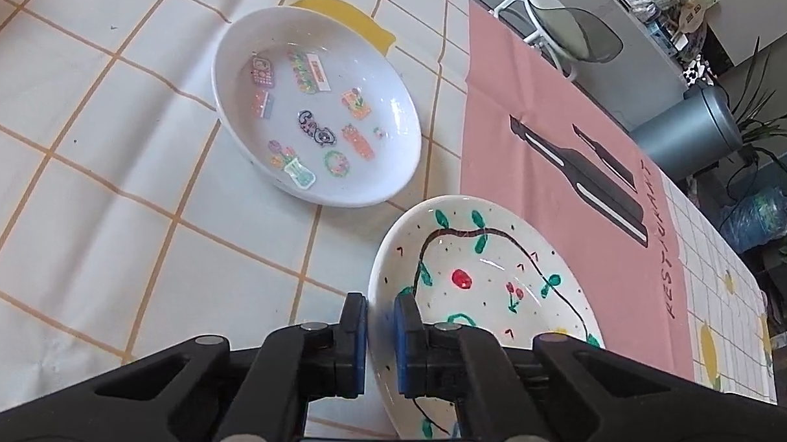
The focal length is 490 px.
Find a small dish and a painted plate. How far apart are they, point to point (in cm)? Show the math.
Small dish: pixel (313, 105), depth ≈ 19.9 cm
Painted plate: pixel (472, 263), depth ≈ 20.0 cm
Difference across the image ≈ 9.4 cm
Depth difference = 20.0 − 19.9 = 0.1 cm
Straight-line distance = √(difference across the image² + depth difference²) = √(9.4² + 0.1²) = 9.4 cm
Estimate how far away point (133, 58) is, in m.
0.16
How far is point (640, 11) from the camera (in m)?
1.31
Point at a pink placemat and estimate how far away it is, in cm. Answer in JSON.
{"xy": [634, 286], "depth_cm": 31.0}
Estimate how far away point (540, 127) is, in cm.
31.3
